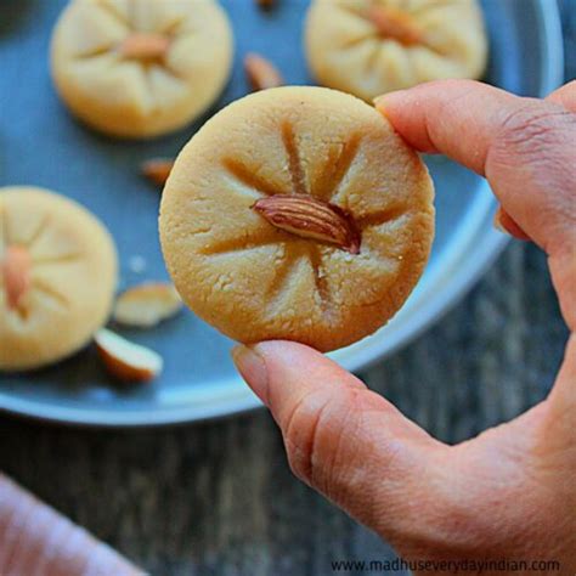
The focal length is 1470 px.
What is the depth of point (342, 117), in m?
0.276
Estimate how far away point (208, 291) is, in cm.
27.6
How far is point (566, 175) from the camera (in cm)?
26.1
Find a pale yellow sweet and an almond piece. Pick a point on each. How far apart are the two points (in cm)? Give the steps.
Pale yellow sweet: at (280, 260), depth ~ 27.5 cm
Almond piece: at (310, 220), depth ~ 26.9 cm
Offset across the image ~ 0.9 cm
Depth offset = 27.5 - 26.9 = 0.6 cm
Distance = sqrt(offset across the image**2 + depth offset**2) = sqrt(0.9**2 + 0.6**2) = 1.1 cm
